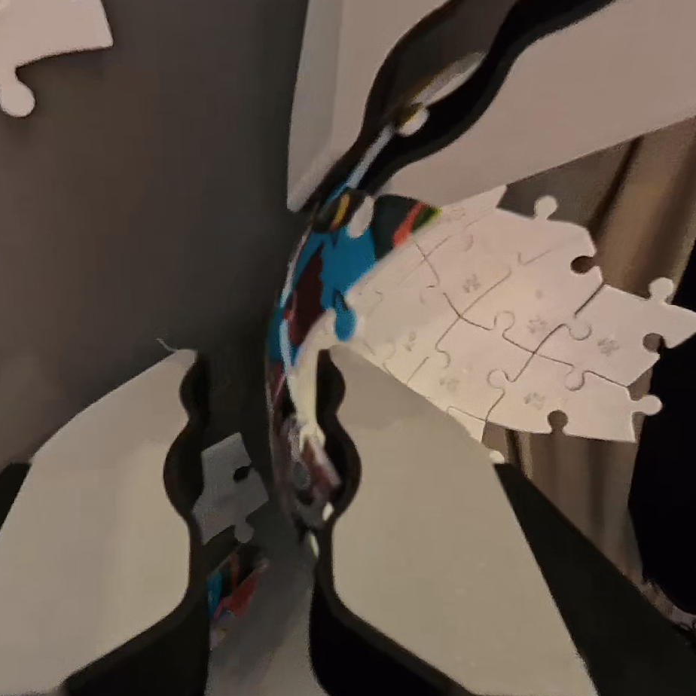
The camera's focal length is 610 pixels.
distance from the surface at (218, 37) to the part-built puzzle ball seen at (517, 330) is roughly 11.2 centimetres
The part-built puzzle ball seen at (517, 330) appears at a camera distance of 18.7 centimetres.
In this image, the depth of the surface at (444, 141) is roughly 9.7 centimetres.
In camera coordinates, the surface at (471, 529) has a depth of 8.3 centimetres.
From the lens, the surface at (10, 515) is about 7.6 centimetres away.
The distance of the surface at (471, 529) from the surface at (10, 515) is about 6.3 centimetres.
In this image, the depth of the surface at (250, 211) is roughly 14.7 centimetres.
